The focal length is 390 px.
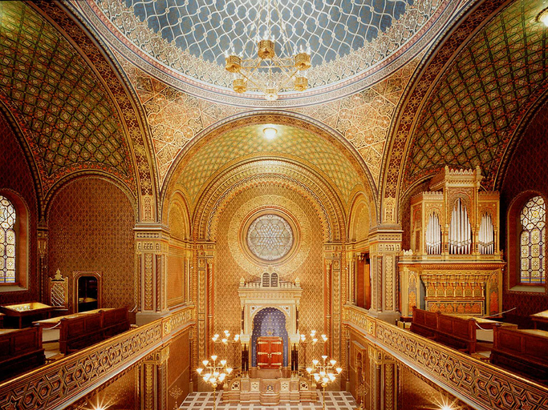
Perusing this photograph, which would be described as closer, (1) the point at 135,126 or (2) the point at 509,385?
(2) the point at 509,385

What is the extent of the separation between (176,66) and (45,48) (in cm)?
346

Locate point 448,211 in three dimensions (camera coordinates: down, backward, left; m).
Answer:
(0.21, -12.02, -5.47)

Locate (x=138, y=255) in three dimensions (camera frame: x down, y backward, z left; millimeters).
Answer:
(1719, -13226, 4645)

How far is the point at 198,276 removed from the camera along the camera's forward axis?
17777 millimetres

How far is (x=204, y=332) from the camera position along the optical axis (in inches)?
693

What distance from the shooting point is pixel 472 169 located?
13313 mm

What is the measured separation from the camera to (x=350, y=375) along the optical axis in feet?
55.5

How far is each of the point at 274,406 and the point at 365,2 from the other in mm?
14688

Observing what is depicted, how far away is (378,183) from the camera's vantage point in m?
13.0

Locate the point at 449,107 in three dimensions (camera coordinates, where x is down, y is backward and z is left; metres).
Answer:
(-2.94, -11.61, -5.30)

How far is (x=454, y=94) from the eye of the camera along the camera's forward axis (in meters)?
11.1

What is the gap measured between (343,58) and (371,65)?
41.7 inches

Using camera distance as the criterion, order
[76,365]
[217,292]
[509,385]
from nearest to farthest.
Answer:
[509,385] < [76,365] < [217,292]

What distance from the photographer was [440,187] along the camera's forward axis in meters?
12.6

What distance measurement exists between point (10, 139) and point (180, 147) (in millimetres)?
5075

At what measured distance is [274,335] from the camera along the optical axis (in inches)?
711

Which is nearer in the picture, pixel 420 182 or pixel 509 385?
pixel 509 385

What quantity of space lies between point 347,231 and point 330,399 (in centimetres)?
720

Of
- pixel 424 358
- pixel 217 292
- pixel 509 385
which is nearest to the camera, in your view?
pixel 509 385

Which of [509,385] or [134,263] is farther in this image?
[134,263]

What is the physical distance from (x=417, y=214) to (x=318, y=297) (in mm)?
7019

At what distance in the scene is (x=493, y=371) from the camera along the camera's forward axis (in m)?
7.18
